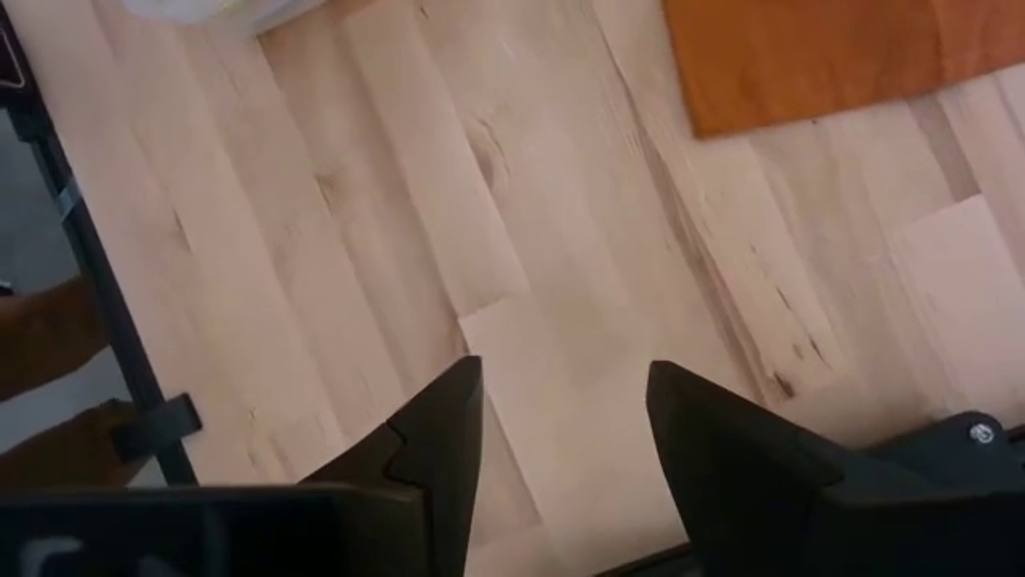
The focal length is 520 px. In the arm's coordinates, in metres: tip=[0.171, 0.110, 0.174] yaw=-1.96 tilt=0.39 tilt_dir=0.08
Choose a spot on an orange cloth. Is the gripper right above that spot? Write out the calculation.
Orange cloth: at (780, 58)
Spot straight below the gripper: (588, 323)
Error right in the image ≈ 0.100 m
Error up in the image ≈ 0.141 m
Image right, in the arm's axes = (cos(yaw), sin(yaw)) = (cos(-1.96), sin(-1.96)) = (-0.379, -0.925)
Image up, in the arm's axes = (-sin(yaw), cos(yaw)) = (0.925, -0.379)
Move = error right · image right + error up · image up = 0.100 · (-0.379, -0.925) + 0.141 · (0.925, -0.379) = (0.093, -0.146) m
Goal = tip + move = (0.171, 0.110) + (0.093, -0.146) = (0.264, -0.036) m
Length of the move = √(0.093² + (-0.146)²) = 0.173 m
Lined up (within 0.02 m)? 0.173 ≥ 0.02, so no
